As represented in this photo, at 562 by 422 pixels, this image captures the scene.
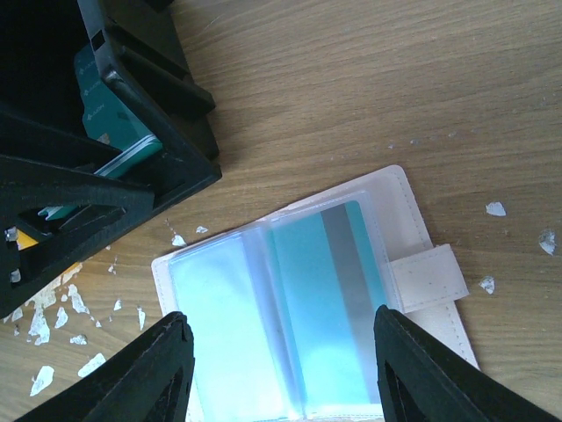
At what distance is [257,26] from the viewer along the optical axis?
0.664 ft

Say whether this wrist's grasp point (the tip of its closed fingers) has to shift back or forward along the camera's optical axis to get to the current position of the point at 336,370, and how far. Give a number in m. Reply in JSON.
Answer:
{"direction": "forward", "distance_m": 0.057}

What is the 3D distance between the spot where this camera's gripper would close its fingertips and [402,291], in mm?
66

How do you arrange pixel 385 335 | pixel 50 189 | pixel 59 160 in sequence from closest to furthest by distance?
pixel 385 335 → pixel 50 189 → pixel 59 160

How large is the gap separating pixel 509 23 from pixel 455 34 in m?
0.02

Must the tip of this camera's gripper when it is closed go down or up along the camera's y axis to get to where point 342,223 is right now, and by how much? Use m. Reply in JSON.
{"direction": "up", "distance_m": 0.028}

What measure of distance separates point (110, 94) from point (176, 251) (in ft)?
0.39

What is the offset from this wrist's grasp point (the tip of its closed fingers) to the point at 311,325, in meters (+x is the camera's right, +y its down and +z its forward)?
(0.013, 0.020, 0.064)

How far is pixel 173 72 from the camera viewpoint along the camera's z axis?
181 millimetres

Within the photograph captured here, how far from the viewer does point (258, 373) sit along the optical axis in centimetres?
17.2

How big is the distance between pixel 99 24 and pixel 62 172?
0.215 feet

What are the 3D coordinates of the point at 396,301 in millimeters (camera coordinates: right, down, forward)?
(47, 36, 140)

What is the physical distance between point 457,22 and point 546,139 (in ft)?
0.21

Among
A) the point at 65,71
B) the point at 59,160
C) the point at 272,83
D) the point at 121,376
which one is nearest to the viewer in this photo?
the point at 121,376

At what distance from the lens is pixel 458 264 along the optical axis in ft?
0.48

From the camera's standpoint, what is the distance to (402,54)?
0.535 feet

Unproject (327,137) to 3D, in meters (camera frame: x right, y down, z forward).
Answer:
(0.023, -0.038, 0.177)

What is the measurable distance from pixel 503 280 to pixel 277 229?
0.331ft

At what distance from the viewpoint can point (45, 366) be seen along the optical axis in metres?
0.27

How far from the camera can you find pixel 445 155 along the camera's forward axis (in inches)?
5.95

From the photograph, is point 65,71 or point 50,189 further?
point 65,71

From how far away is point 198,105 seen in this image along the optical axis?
0.19 metres

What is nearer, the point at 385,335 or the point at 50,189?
the point at 385,335

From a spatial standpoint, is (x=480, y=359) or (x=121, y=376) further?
(x=480, y=359)

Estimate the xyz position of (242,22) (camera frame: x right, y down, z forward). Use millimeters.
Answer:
(-24, -116, 208)

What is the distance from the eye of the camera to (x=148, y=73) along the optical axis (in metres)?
0.15

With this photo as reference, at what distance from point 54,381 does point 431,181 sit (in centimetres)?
30.2
